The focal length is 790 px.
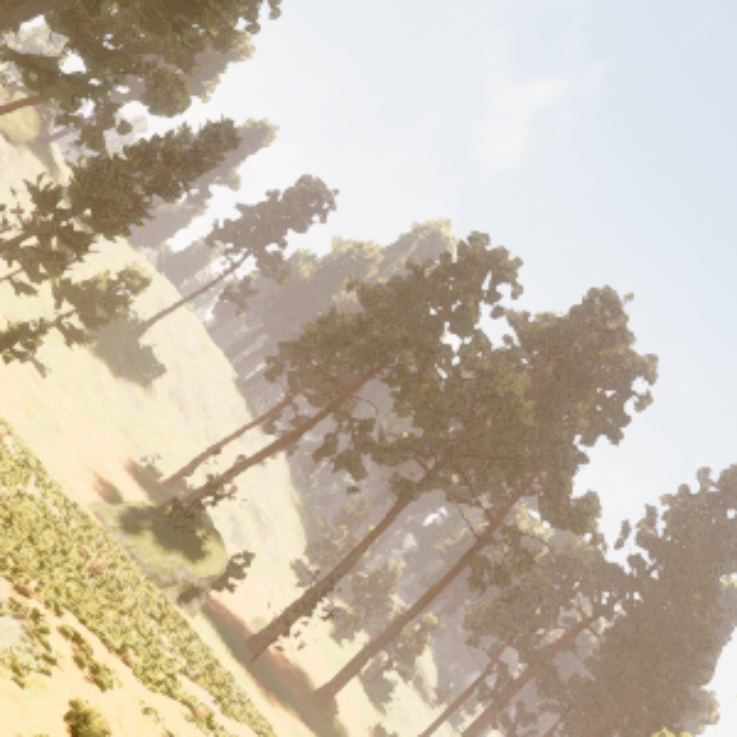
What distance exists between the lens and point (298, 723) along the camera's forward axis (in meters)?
45.6

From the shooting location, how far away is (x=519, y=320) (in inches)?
2332

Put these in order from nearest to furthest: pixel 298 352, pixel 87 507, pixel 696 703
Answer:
pixel 87 507
pixel 298 352
pixel 696 703

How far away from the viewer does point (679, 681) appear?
64494 millimetres

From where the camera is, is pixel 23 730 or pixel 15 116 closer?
pixel 23 730

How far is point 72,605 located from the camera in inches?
729

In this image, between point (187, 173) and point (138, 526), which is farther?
point (187, 173)

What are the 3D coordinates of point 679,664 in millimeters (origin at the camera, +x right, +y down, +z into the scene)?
(26846, 25177, 65166)

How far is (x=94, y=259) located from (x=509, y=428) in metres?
49.2

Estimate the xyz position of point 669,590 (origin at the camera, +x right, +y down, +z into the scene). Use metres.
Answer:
(28.27, 20.59, 70.57)

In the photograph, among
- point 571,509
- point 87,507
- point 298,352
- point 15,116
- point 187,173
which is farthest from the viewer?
point 15,116

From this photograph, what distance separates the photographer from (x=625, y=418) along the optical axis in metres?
63.3

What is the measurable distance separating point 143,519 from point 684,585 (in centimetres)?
4860

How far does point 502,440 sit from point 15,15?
38.5 m

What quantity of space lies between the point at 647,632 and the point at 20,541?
59457 mm

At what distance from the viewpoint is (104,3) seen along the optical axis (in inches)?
1355

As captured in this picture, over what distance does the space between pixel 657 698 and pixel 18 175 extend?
70547 mm

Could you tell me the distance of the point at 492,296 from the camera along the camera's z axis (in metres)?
56.9

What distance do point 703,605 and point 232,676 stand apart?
4717cm

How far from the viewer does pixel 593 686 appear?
69321 millimetres

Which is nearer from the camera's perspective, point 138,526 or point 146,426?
point 138,526

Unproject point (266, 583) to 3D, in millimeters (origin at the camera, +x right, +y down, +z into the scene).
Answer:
(-7927, 18678, 74578)

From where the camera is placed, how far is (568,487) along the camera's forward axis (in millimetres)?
56648
